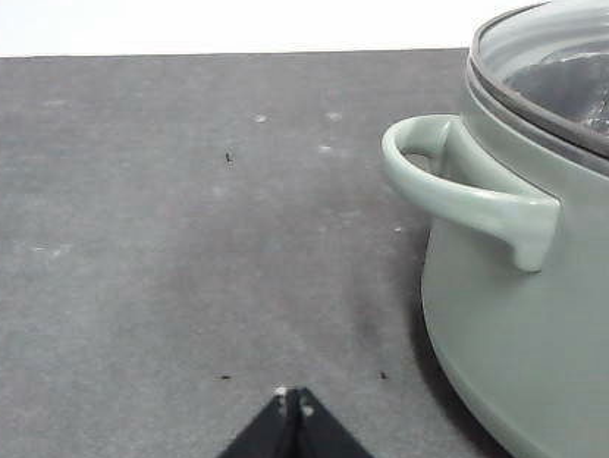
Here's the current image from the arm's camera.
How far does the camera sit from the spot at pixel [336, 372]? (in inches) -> 11.9
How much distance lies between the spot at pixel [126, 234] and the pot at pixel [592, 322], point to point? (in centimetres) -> 28.6
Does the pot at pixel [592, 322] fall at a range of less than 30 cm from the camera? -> Yes
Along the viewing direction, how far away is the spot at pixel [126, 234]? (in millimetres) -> 406
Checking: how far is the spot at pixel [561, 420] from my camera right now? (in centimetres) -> 21.7
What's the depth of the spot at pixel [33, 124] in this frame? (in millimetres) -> 558
